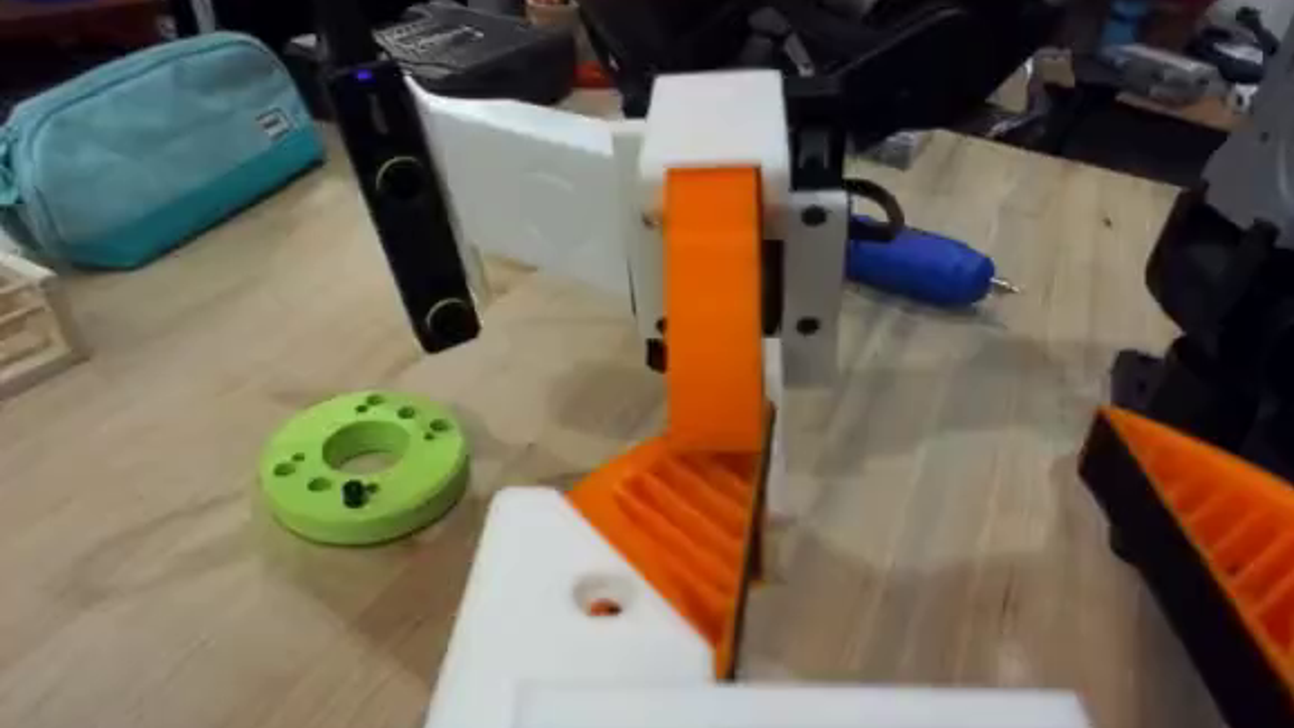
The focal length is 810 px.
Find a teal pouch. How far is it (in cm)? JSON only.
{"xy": [146, 148], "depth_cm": 50.7}
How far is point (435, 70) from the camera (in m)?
0.675
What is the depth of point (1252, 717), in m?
0.118
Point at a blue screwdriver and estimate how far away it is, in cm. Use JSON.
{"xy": [927, 267], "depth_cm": 55.3}
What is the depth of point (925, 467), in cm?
44.1
